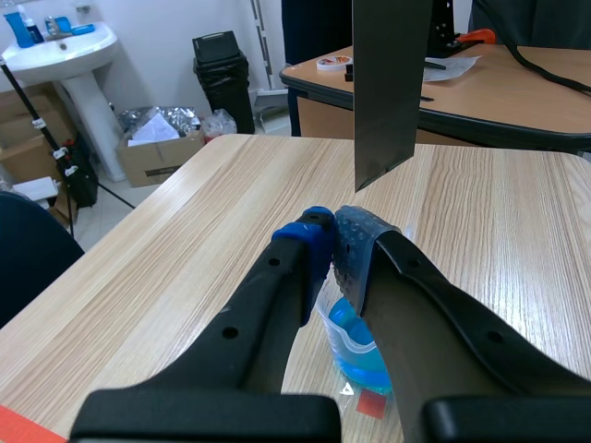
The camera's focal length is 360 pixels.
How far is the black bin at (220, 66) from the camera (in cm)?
215.2
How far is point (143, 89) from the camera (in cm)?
223.8
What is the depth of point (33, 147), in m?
1.887
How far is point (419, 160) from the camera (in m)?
0.533
